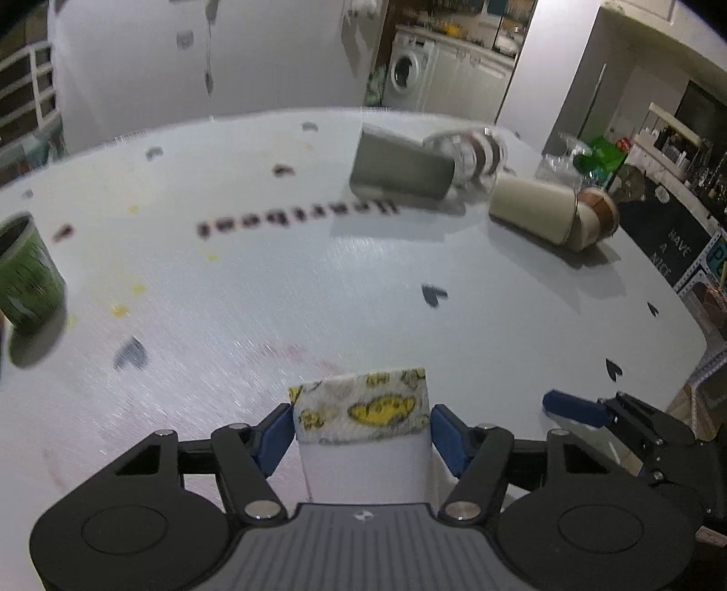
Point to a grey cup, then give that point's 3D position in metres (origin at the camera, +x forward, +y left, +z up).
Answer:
[400, 166], at (0.338, -0.040, 0.181)

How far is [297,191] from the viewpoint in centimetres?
35.3

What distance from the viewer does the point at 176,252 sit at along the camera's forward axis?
0.271 metres

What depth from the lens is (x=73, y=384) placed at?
0.180 metres

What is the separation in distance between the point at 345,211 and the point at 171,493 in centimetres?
32.5

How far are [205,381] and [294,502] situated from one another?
97 millimetres

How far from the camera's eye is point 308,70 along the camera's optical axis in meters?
0.901

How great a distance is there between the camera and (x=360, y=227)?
0.328 m

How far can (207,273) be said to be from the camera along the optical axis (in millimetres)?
261

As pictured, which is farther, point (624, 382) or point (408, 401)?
point (624, 382)

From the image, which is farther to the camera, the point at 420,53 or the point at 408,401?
the point at 420,53

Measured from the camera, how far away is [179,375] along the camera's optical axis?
0.675 ft

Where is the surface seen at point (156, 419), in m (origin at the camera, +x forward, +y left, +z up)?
(0.184, 0.133, -0.056)

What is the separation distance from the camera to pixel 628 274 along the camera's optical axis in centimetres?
39.5

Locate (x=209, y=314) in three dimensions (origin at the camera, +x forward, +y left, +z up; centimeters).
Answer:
(23.8, 11.6, 1.3)

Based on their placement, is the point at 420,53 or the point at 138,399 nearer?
the point at 138,399

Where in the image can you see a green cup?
(29, 272)

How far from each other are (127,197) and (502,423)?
1.490 ft

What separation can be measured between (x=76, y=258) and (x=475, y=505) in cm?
38.2

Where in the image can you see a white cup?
(361, 418)
